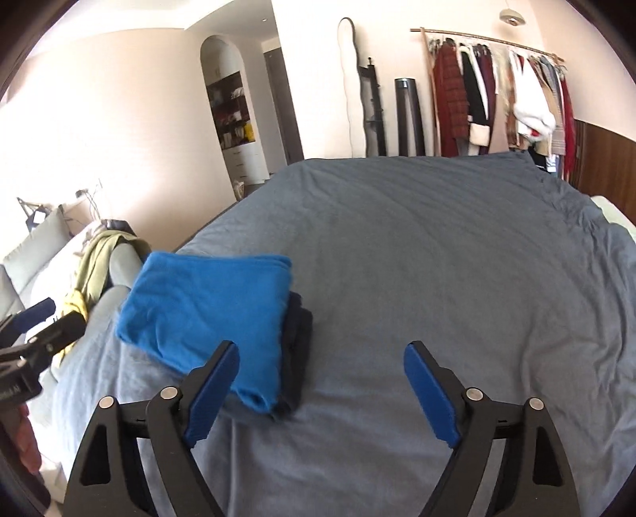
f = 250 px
Guess how far point (201, 162) is from the lens. Roughly is fine.
Approx. 196 centimetres
For this photo, is point (299, 150) or point (497, 321) closer to the camera?
Point (497, 321)
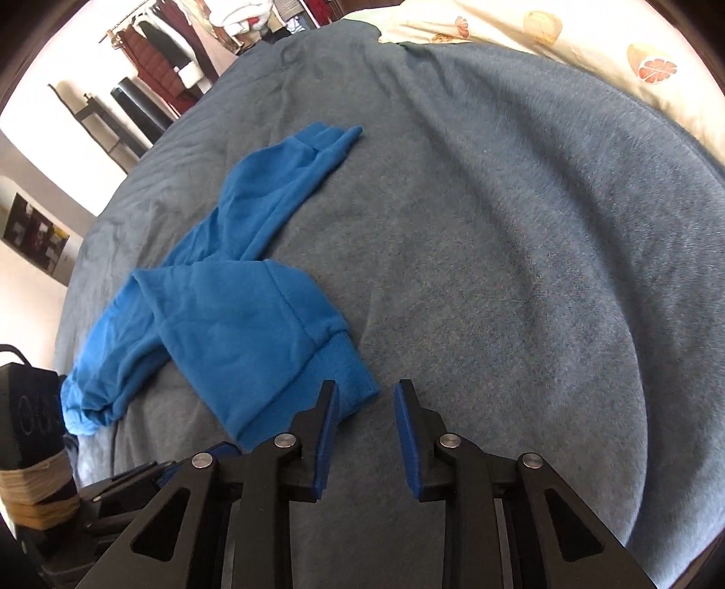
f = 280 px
Guess how far point (569, 296) is from the lens. Roughly is fine.
Approx. 11 centimetres
